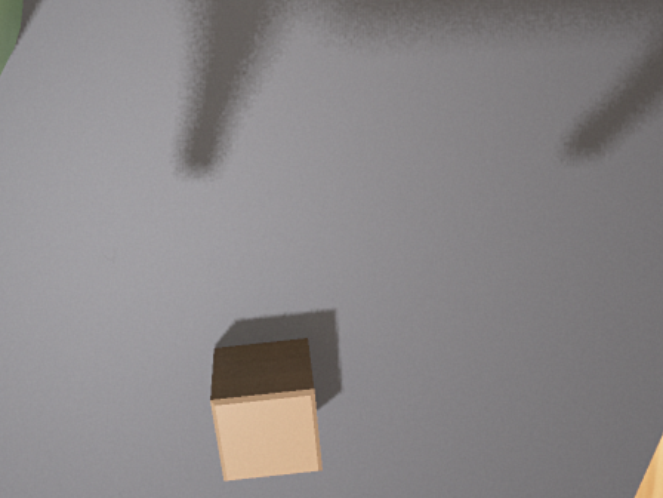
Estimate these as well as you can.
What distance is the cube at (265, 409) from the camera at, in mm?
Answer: 209 mm
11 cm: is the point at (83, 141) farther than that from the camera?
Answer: Yes
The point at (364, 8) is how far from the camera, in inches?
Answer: 7.6 in
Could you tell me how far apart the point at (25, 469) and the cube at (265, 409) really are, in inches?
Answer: 3.4 in
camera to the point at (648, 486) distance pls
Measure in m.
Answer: 0.269 m
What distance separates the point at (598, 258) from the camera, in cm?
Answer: 22.9 cm
